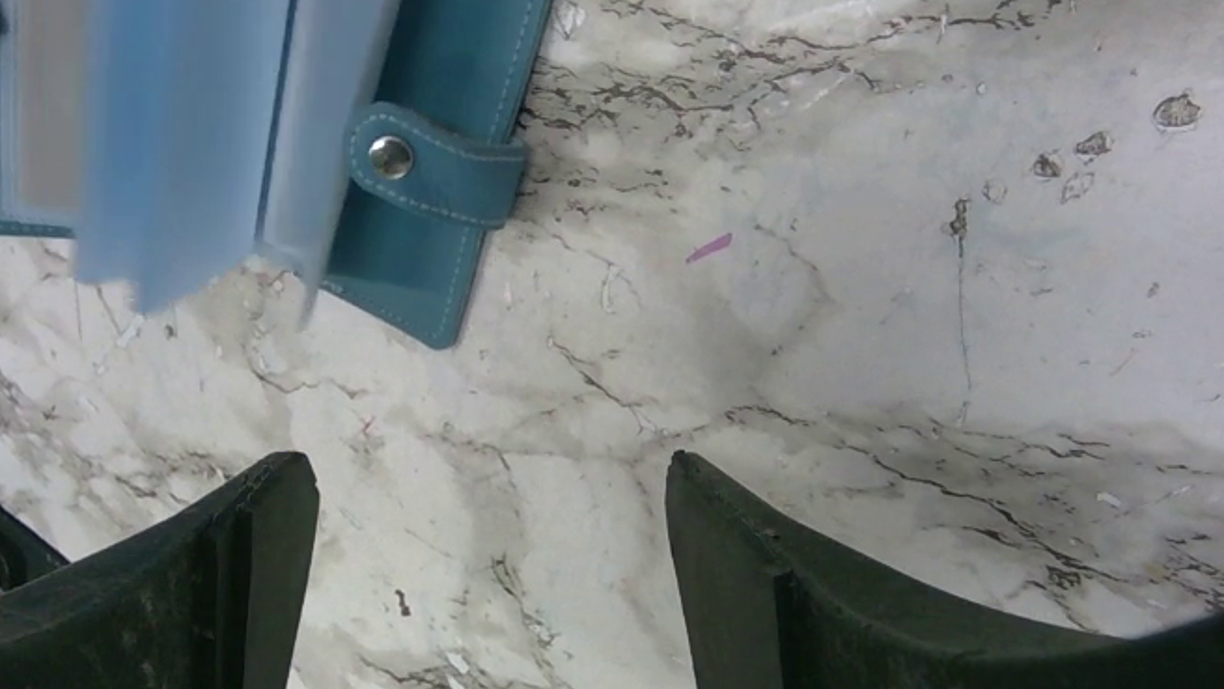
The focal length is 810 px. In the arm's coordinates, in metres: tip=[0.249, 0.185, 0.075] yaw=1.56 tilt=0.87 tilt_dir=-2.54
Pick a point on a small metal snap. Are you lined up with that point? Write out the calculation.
Small metal snap: pixel (387, 150)
Where the gripper would land if it went straight down: (641, 399)
Gap right in the image ≈ -0.045 m
Gap up in the image ≈ 0.060 m
Image right, in the arm's axes = (cos(yaw), sin(yaw)) = (cos(1.56), sin(1.56)) = (0.011, 1.000)
Image up, in the arm's axes = (-sin(yaw), cos(yaw)) = (-1.000, 0.011)
Move = gap right × image right + gap up × image up = -0.045 × (0.011, 1.000) + 0.060 × (-1.000, 0.011) = (-0.060, -0.044) m
New position = tip + move = (0.249, 0.185) + (-0.060, -0.044) = (0.189, 0.141) m
Length of the move = √((-0.060)² + (-0.044)²) = 0.074 m
Lined up (within 0.02 m)? 0.074 ≥ 0.02, so no
